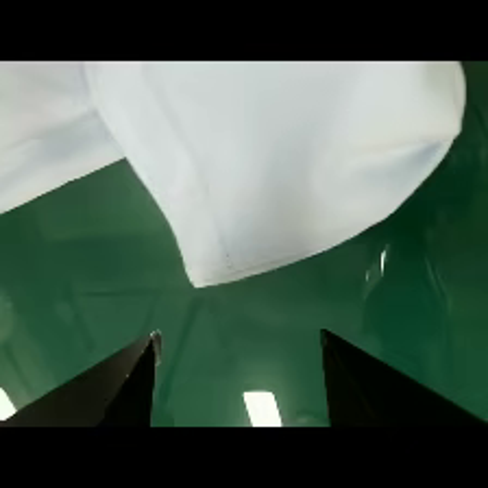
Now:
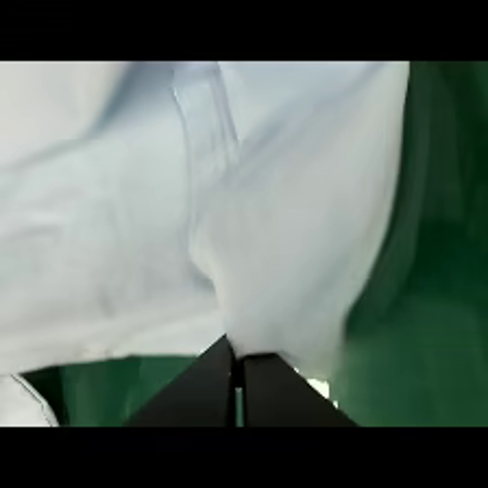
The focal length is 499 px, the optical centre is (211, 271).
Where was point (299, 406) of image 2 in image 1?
on the gripper
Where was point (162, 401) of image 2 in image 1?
on the gripper
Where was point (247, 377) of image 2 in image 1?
on the gripper
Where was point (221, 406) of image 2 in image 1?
on the gripper
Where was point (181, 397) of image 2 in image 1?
on the gripper
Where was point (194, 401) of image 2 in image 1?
on the gripper
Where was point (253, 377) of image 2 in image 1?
on the gripper
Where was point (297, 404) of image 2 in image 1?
on the gripper
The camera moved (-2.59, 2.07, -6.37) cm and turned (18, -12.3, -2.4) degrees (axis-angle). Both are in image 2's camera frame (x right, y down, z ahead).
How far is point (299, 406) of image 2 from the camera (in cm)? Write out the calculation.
In image 1: it moves with the camera, so can't triangulate
Depth: about 11.4 cm
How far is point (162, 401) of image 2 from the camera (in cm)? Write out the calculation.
In image 1: it moves with the camera, so can't triangulate
Depth: about 11.4 cm
